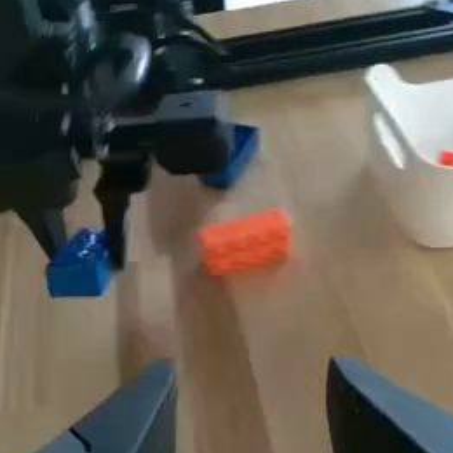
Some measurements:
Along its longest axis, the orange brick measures 3 inches.
